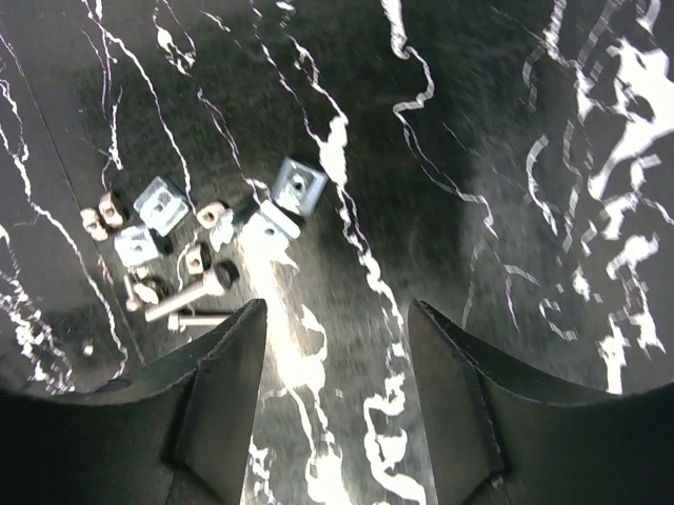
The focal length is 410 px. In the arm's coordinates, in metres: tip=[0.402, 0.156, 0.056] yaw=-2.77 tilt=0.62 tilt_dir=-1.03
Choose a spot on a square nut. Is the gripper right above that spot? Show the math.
Square nut: pixel (108, 205)
Where the gripper would land: (348, 274)
Gap right in the image ≈ -0.110 m
Gap up in the image ≈ 0.032 m
Image right, in the arm's axes = (cos(yaw), sin(yaw)) = (cos(-2.77), sin(-2.77)) = (-0.932, -0.363)
Image up, in the arm's axes = (-sin(yaw), cos(yaw)) = (0.363, -0.932)
Move = gap right × image right + gap up × image up = -0.110 × (-0.932, -0.363) + 0.032 × (0.363, -0.932) = (0.114, 0.010) m
Goal = tip + move = (0.402, 0.156) + (0.114, 0.010) = (0.516, 0.166) m
Distance to move = √(0.114² + 0.010²) = 0.114 m
Lined up (within 0.02 m)? 0.114 ≥ 0.02, so no
